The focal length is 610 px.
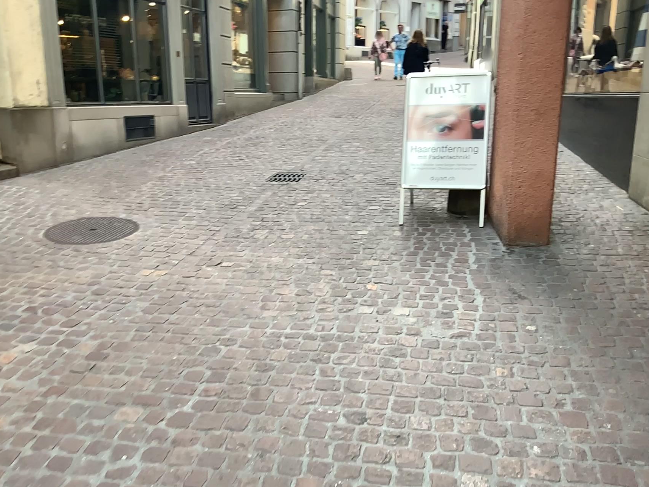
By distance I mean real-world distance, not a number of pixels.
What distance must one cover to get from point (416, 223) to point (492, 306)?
1.55m

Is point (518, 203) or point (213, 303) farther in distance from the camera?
point (518, 203)

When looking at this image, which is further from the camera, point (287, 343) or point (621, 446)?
point (287, 343)

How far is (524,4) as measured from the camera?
3.78 metres

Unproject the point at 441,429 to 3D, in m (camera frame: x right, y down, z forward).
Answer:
(0.44, 0.70, 2.30)

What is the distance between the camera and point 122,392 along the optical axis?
8.62ft

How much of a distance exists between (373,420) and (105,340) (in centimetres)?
153

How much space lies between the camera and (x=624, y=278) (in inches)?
142

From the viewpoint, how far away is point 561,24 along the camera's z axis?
380cm

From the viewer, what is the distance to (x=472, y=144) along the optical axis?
15.1 ft

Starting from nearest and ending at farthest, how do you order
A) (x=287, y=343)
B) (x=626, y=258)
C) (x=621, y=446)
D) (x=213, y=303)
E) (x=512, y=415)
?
(x=621, y=446), (x=512, y=415), (x=287, y=343), (x=213, y=303), (x=626, y=258)

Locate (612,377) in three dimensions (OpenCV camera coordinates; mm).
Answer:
(1215, 567, 2599)

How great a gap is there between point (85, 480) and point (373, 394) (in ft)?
3.75

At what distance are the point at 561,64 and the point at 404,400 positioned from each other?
2.55 m

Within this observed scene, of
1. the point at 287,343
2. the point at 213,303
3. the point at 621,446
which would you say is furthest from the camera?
the point at 213,303

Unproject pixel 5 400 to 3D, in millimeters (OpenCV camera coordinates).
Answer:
(-1378, 680, 2589)

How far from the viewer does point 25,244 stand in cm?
466

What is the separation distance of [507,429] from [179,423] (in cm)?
126

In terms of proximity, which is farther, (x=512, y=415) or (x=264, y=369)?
(x=264, y=369)

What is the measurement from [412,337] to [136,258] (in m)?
2.25

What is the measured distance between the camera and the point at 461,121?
461 centimetres

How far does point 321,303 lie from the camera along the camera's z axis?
3461 millimetres

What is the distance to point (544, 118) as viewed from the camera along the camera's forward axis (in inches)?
154
